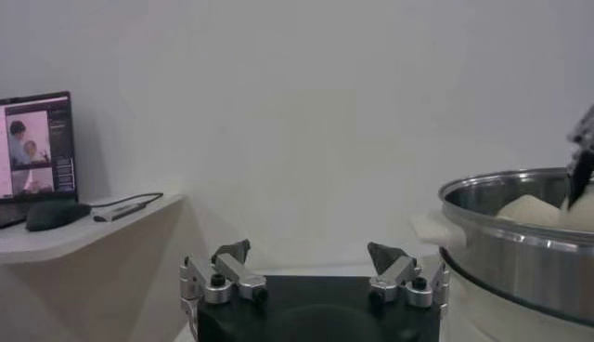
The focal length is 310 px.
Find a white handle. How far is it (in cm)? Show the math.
Pixel: (438, 231)
Opposite edges: (410, 221), (464, 234)
Span in the image = sqrt((464 - 410)^2 + (234 - 221)^2) = 56 px
True span: about 6.2 cm
Depth = focal length * true span / span in the image = 310 * 6.2 / 56 = 34.3 cm
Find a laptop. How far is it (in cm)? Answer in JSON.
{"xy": [38, 178], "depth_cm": 70.7}
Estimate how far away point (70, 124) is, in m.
0.702
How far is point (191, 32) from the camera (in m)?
0.680
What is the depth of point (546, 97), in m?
0.593
